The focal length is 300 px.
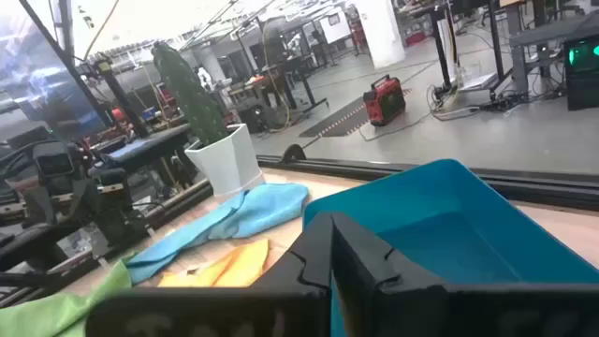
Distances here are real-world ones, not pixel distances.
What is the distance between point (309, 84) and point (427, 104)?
2.118m

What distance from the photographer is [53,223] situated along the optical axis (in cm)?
45.2

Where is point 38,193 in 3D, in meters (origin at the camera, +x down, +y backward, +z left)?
(0.036, -0.463, 0.402)

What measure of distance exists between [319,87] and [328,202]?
4884 millimetres

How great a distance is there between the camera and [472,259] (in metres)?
0.298

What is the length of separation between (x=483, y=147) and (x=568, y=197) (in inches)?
84.78

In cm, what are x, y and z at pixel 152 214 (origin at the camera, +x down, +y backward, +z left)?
(10.9, -73.0, 35.7)

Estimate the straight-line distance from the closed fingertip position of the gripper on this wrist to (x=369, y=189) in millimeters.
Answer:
268

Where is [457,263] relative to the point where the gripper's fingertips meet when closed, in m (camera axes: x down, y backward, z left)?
(0.074, -0.191, -0.145)

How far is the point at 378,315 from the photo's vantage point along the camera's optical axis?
0.200ft

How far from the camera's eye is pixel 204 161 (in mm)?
635

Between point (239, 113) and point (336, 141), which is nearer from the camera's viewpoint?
point (336, 141)

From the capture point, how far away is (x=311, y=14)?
4.611 metres

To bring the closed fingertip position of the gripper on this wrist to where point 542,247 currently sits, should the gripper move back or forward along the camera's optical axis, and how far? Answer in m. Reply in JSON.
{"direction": "forward", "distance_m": 0.113}

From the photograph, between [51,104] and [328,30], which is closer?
[51,104]

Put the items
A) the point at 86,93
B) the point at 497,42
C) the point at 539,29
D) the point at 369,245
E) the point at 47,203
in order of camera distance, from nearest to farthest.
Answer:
1. the point at 369,245
2. the point at 47,203
3. the point at 86,93
4. the point at 539,29
5. the point at 497,42

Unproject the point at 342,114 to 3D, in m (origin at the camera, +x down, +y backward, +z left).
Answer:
(-0.762, -4.217, -0.576)

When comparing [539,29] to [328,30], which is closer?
[539,29]

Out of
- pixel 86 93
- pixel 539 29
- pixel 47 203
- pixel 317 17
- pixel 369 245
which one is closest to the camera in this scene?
pixel 369 245

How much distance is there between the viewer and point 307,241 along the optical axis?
0.079m

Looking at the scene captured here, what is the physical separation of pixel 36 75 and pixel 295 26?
4266 millimetres

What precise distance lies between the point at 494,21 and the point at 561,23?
56.1 centimetres

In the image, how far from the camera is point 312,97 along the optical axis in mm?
5013

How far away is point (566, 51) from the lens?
208.0 cm

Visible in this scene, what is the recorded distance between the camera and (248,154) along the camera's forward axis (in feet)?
2.220

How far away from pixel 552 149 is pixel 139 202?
7.398 ft

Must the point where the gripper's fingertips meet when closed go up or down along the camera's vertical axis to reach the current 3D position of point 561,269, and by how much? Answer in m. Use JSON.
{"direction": "down", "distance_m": 0.050}
